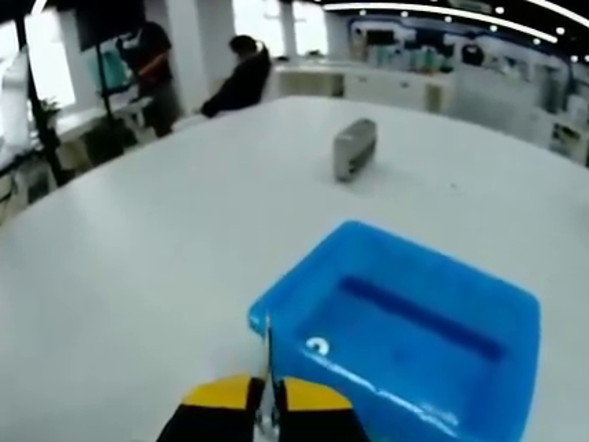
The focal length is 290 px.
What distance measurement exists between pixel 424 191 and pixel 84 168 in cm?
245.2

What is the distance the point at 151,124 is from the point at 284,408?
242.3cm

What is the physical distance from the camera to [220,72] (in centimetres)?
313.9

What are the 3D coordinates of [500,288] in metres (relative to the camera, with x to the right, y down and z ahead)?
(0.149, 0.046, 0.166)

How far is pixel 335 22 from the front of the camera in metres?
4.85

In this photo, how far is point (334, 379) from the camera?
13.5 centimetres

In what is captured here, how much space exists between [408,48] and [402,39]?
0.639 feet

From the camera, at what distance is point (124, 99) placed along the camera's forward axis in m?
1.76

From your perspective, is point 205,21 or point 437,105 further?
point 205,21

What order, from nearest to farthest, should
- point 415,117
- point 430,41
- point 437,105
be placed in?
point 415,117 → point 437,105 → point 430,41

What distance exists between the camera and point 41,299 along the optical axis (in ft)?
0.73

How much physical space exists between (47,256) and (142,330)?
23.1cm

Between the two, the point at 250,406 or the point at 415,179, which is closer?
the point at 250,406

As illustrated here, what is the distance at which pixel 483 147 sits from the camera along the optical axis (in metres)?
0.57

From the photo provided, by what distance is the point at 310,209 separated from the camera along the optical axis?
1.173ft

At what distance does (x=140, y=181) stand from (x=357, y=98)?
228.4 cm

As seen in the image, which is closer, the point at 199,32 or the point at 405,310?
the point at 405,310

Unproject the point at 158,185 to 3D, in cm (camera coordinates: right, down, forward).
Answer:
(-22.4, -6.0, 44.3)

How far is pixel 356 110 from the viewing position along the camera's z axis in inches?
32.73

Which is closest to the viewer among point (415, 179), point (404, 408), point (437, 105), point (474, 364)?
point (404, 408)

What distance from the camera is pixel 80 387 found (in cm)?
15.1

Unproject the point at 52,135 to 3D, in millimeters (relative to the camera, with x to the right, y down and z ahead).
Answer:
(-641, -245, 558)

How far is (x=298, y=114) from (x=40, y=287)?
739 mm
